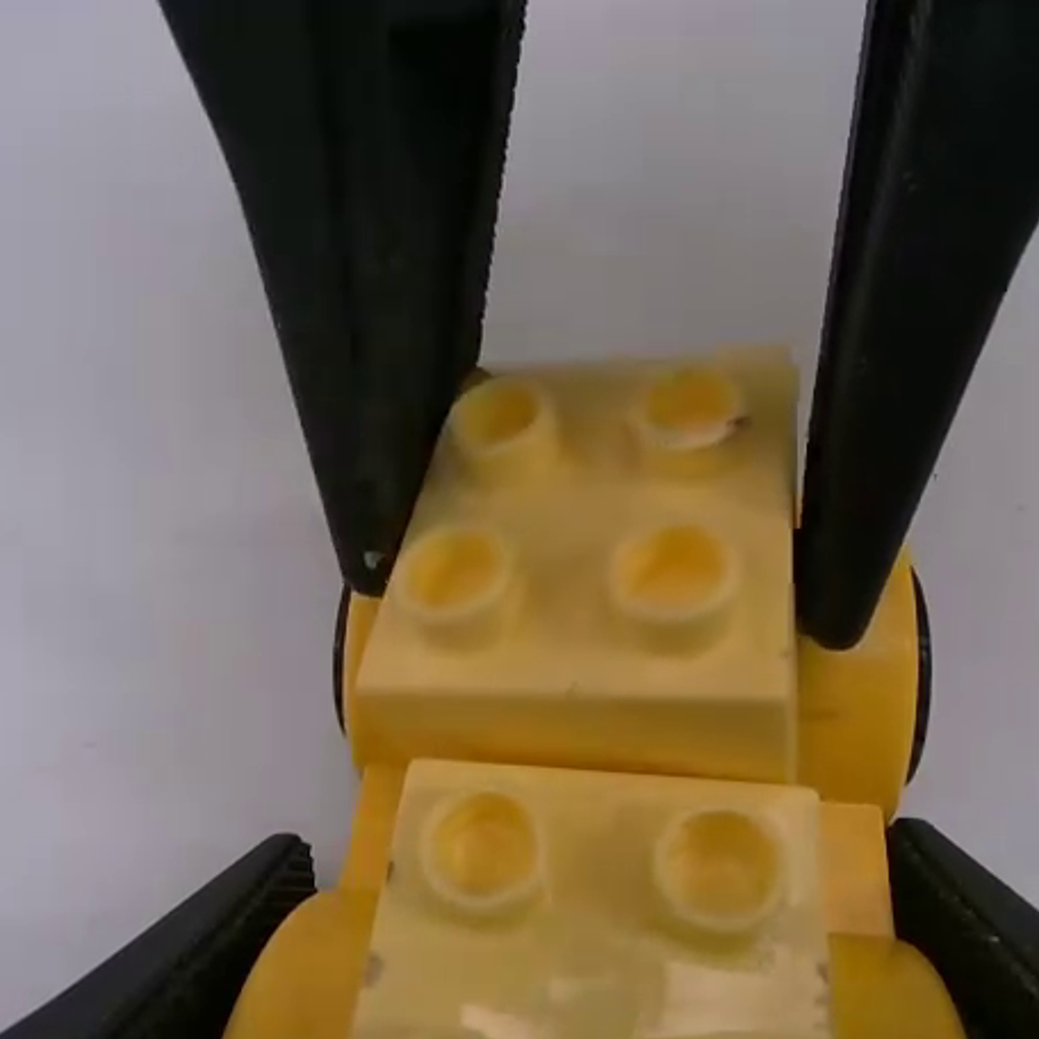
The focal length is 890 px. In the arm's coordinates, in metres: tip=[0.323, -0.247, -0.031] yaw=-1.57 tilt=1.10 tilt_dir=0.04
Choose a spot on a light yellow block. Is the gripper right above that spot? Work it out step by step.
Light yellow block: at (586, 933)
Going straight down, the gripper lands at: (593, 878)
Error right in the picture ≈ 0.002 m
Error up in the picture ≈ -0.013 m
Picture right, in the arm's axes = (cos(yaw), sin(yaw)) = (cos(-1.57), sin(-1.57)) = (0.001, -1.000)
Picture up, in the arm's axes = (-sin(yaw), cos(yaw)) = (1.000, 0.001)
Move = error right · picture right + error up · picture up = 0.002 · (0.001, -1.000) + (-0.013) · (1.000, 0.001) = (-0.013, -0.002) m
Target = tip + move = (0.323, -0.247) + (-0.013, -0.002) = (0.310, -0.249) m
Distance to move = √((-0.013)² + (-0.002)²) = 0.013 m
Lined up (within 0.02 m)? 0.013 < 0.02, so yes
